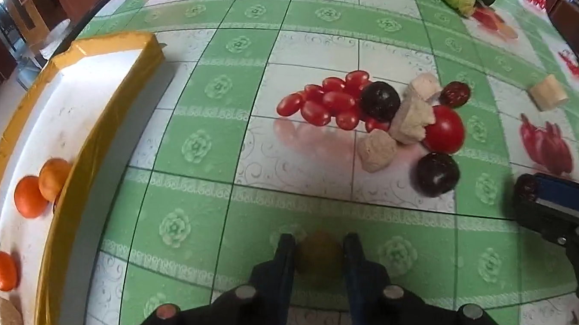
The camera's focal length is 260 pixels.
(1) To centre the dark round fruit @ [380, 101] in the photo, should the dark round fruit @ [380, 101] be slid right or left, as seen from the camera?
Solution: Left
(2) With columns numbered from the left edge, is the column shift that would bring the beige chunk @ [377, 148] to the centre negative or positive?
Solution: Negative
